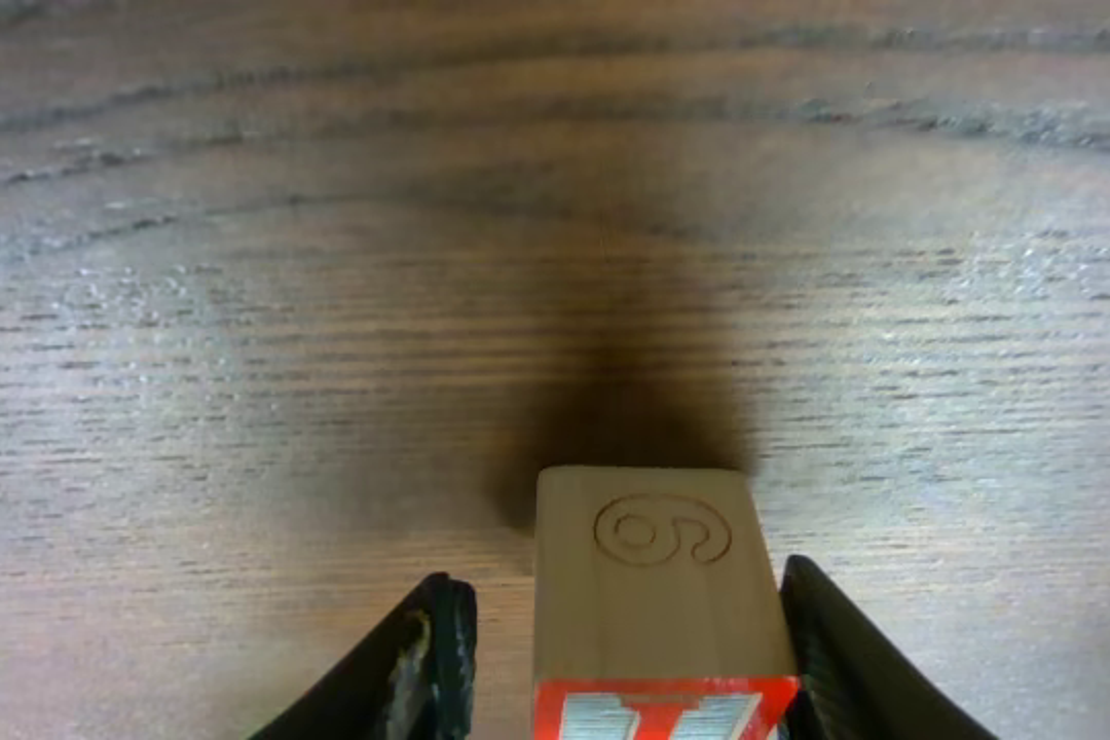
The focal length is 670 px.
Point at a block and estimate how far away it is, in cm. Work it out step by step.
Position in the image: (662, 658)
Opposite edges: (537, 603), (780, 603)
Size in pixels = 780 − 537 = 243 px
Physical size ≈ 2.8 cm
Depth = focal length × physical size / size in pixels = 670 × 2.8 / 243 = 7.7 cm
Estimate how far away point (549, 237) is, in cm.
7.0
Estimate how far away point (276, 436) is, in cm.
8.8
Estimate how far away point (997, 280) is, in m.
0.076
